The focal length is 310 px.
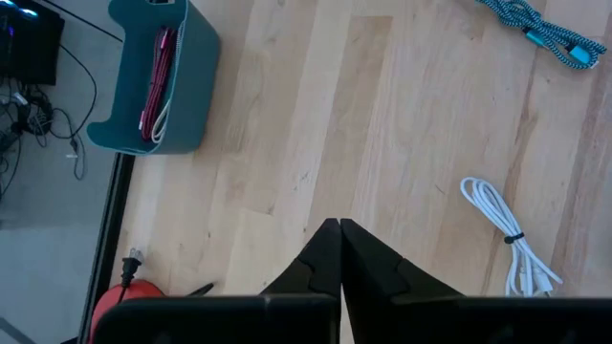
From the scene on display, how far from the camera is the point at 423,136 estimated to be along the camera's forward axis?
0.320 metres

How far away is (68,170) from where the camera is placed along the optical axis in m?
1.869

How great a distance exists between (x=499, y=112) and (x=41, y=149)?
2.551 metres

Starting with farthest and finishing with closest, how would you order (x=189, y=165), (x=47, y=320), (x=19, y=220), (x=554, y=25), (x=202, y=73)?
(x=19, y=220), (x=47, y=320), (x=189, y=165), (x=202, y=73), (x=554, y=25)

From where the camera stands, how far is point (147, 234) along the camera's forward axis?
457mm

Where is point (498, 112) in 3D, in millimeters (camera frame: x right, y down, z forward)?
(183, -61, 295)

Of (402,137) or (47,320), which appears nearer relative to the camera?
(402,137)

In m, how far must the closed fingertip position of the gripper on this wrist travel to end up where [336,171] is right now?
0.246

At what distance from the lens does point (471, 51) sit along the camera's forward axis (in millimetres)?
307

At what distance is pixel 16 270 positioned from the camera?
2019 mm

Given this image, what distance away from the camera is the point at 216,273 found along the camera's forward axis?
407 mm

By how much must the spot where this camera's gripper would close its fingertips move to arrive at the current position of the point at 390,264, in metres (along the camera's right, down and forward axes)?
(0.009, 0.001, -0.038)

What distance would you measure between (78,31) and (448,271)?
2450 mm

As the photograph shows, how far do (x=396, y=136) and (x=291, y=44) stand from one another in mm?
177

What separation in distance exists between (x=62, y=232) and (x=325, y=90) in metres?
2.169

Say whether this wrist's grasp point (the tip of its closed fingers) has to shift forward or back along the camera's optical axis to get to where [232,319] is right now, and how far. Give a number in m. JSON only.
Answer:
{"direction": "back", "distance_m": 0.074}

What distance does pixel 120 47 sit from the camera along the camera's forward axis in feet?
5.746

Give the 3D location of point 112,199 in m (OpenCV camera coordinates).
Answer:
(-0.297, 0.036, 0.466)

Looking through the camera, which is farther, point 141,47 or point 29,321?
point 29,321

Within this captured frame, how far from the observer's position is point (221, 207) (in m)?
0.411

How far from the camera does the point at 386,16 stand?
1.123 ft

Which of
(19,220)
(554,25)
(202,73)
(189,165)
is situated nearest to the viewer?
(554,25)

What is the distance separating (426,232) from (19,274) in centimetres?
268.7

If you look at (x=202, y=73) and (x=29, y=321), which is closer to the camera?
(x=202, y=73)

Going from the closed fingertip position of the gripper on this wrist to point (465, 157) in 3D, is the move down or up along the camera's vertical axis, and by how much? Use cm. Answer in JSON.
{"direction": "up", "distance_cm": 3.7}

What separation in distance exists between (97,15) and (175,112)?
206.6 centimetres

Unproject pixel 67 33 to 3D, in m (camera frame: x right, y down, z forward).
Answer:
(-1.531, -0.899, 1.945)
